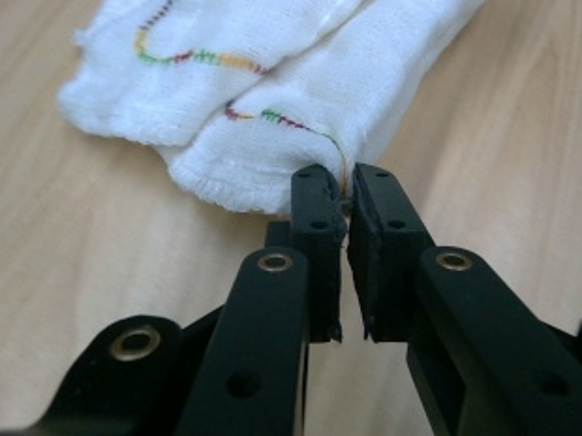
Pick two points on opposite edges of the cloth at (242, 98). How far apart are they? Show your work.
Actual size ≈ 13.1 cm
Endpoints: (61, 98), (412, 98)
Size in the image = 412 − 61 = 351 px
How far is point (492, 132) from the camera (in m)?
0.152
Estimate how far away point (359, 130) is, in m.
0.121
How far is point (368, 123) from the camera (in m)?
0.123
